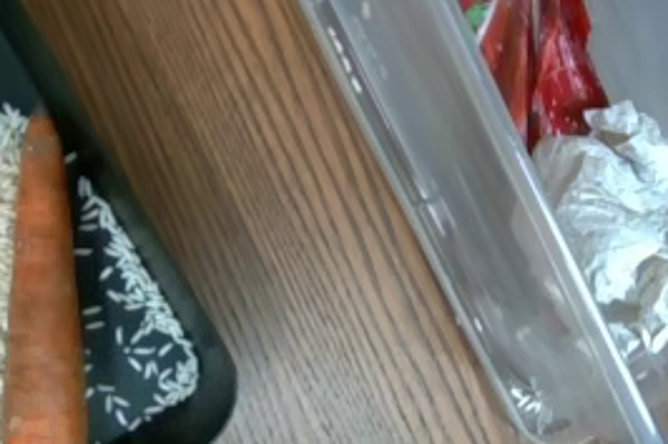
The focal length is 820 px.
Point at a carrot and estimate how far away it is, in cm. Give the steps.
Pixel: (46, 385)
Edges: (11, 302), (76, 302)
Size in the image = 76 - 11 = 65 px
Real size ≈ 2.1 cm
Depth = focal length × real size / size in the image = 820 × 2.1 / 65 = 26.5 cm
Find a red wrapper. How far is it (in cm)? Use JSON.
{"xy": [526, 11], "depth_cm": 29.0}
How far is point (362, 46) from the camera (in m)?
0.302
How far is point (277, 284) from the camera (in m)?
0.309
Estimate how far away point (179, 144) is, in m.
0.295
